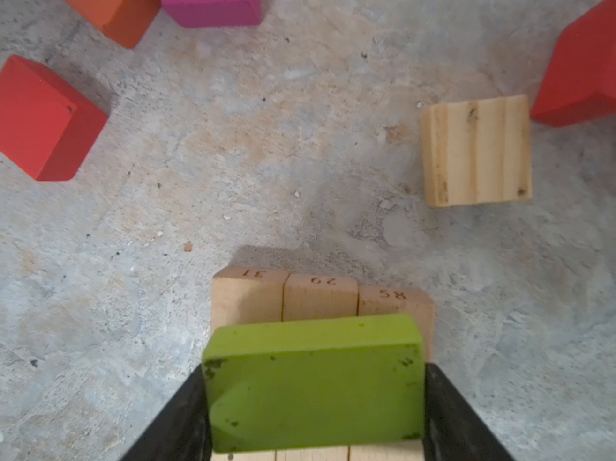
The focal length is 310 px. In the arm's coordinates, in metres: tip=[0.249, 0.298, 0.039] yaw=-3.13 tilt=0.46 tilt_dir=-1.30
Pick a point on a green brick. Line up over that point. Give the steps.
Green brick: pixel (307, 384)
Going straight down, the gripper lands at: (314, 382)
Error right in the image ~ 0.000 m
Error up in the image ~ 0.006 m
Image right, in the arm's axes = (cos(yaw), sin(yaw)) = (cos(-3.13), sin(-3.13)) = (-1.000, -0.012)
Image up, in the arm's axes = (-sin(yaw), cos(yaw)) = (0.012, -1.000)
Move = error right * image right + error up * image up = 0.000 * (-1.000, -0.012) + 0.006 * (0.012, -1.000) = (0.000, -0.006) m
Goal = tip + move = (0.249, 0.298) + (0.000, -0.006) = (0.249, 0.292) m
Length of the move = sqrt(0.000**2 + (-0.006)**2) = 0.006 m
Lined up before the move (within 0.02 m)? 0.006 < 0.02, so yes
